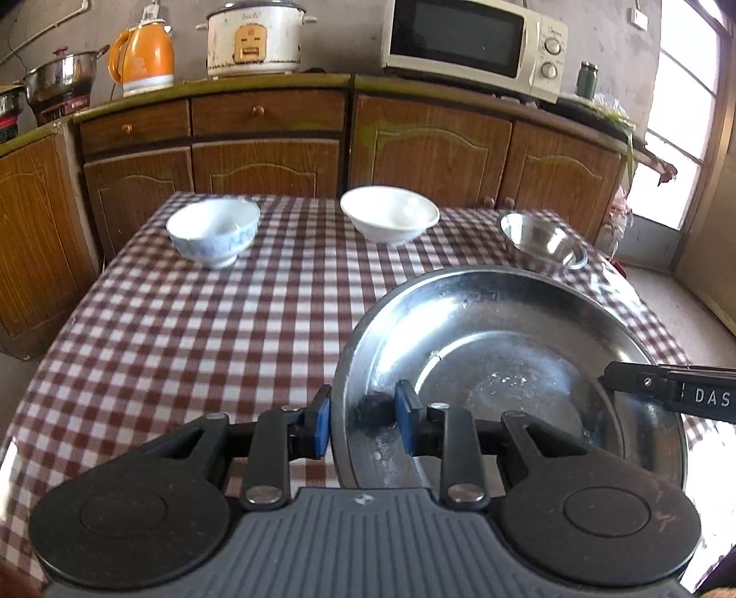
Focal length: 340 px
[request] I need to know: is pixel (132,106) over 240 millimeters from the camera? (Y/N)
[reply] Y
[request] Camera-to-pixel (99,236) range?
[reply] 791 millimeters
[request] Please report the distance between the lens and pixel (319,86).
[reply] 623 millimeters
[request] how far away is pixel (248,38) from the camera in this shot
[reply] 600 millimeters
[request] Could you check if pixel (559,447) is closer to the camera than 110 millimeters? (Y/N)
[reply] Y
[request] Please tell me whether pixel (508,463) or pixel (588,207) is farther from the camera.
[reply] pixel (588,207)
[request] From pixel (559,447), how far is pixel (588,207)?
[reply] 982 millimeters
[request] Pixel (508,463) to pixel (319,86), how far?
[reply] 774 millimeters
